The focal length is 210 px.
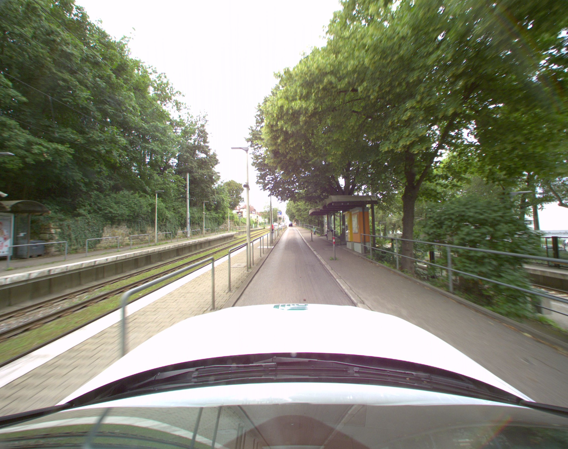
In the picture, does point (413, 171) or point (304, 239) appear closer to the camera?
point (413, 171)

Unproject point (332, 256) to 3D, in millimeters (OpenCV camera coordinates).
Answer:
(1812, 1355, 8747)

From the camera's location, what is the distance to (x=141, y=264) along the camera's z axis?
13817 mm

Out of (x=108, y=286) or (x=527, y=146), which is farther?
(x=108, y=286)

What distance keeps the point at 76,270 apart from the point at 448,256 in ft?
43.2

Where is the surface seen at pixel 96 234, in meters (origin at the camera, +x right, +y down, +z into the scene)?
(-12.52, 0.74, 13.91)

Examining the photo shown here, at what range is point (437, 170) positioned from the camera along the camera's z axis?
771 cm

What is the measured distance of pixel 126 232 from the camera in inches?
651

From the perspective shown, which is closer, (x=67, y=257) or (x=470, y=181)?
(x=470, y=181)

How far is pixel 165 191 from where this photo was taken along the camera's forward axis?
73.1ft

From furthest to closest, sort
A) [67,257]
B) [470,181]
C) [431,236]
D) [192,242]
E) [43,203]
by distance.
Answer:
[192,242] > [43,203] > [67,257] > [470,181] > [431,236]

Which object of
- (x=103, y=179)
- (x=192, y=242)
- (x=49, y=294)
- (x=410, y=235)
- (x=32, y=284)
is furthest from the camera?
(x=192, y=242)

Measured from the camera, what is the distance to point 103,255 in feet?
39.0

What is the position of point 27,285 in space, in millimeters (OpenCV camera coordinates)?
(-9614, 2291, 7857)

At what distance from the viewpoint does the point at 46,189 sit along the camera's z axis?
12403 millimetres

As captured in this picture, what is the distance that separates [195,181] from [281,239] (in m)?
16.2

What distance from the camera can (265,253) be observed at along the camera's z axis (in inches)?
422

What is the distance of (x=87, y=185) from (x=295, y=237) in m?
17.2

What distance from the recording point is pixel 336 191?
52.9 feet

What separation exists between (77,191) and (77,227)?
4.69m

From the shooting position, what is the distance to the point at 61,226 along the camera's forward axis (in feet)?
38.9

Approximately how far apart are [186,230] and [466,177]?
25173mm

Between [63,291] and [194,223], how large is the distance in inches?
752
